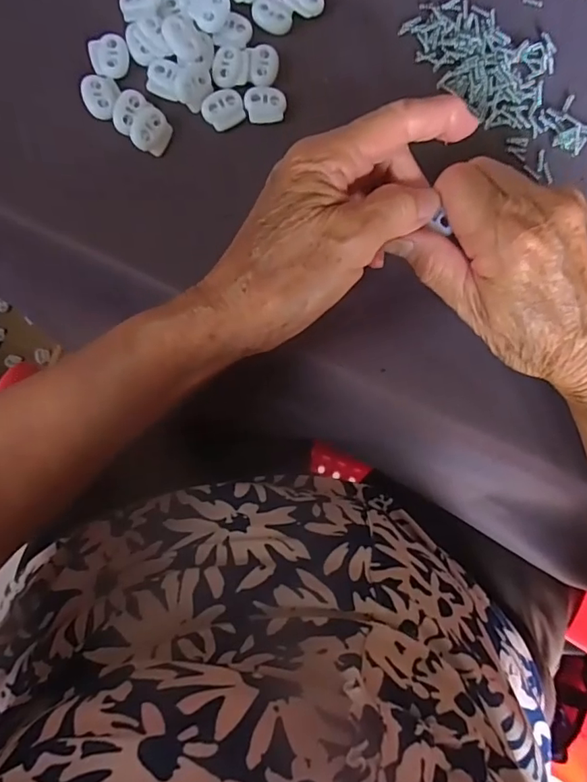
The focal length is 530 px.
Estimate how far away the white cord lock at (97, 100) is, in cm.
27.1
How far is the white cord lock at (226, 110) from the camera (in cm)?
28.0
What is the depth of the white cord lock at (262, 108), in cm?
28.1
